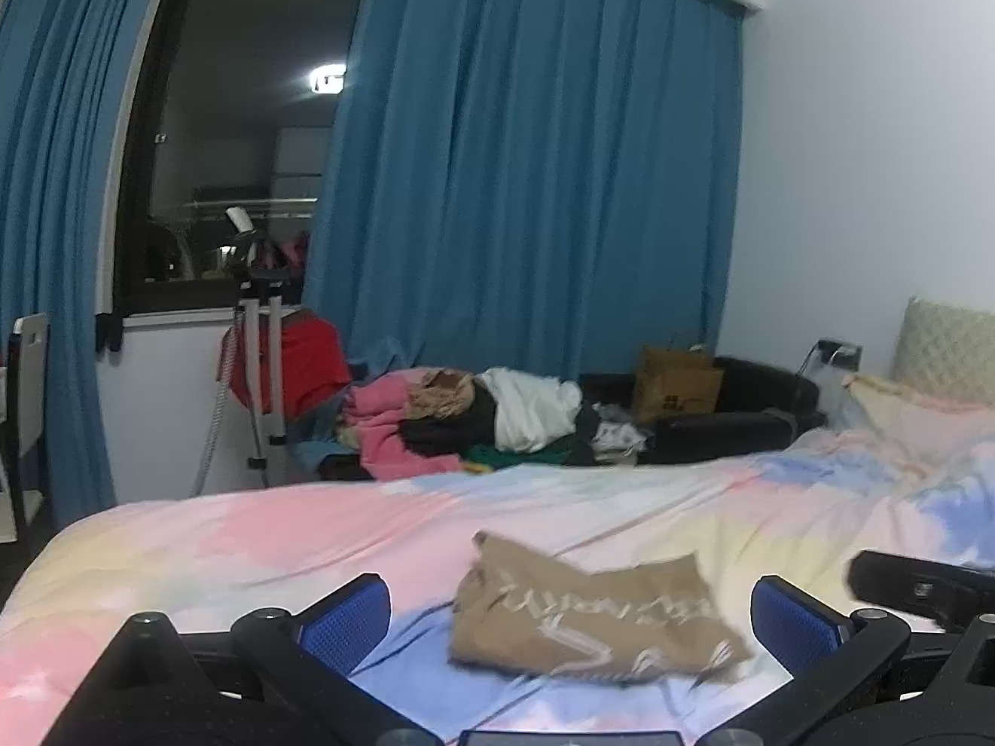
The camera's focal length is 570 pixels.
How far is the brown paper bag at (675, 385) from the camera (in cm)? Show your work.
Actual span ≈ 31.6 cm
Edges: (635, 385), (721, 385)
Span in the image = 721 - 635 = 86 px
Distance from the camera = focal length · actual span / span in the image = 570 · 31.6 / 86 = 209.4 cm
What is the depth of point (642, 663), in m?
0.502
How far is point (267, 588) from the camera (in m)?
0.563
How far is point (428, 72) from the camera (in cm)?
151.9
